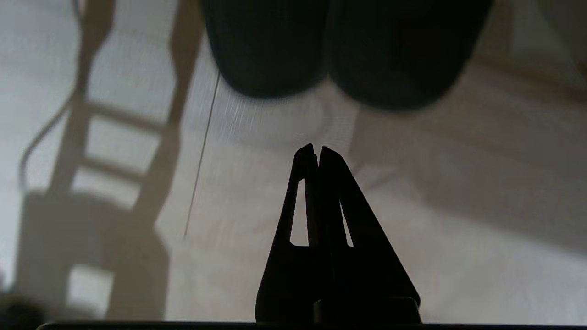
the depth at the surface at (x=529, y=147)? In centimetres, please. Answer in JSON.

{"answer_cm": 26.1}

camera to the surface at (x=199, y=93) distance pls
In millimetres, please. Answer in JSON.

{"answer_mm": 273}

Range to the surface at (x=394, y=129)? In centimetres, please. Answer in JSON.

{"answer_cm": 26.7}

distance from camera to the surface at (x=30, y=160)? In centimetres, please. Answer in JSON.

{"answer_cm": 31.0}

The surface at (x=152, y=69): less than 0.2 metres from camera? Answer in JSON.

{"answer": false}

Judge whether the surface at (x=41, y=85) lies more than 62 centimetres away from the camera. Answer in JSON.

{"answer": false}

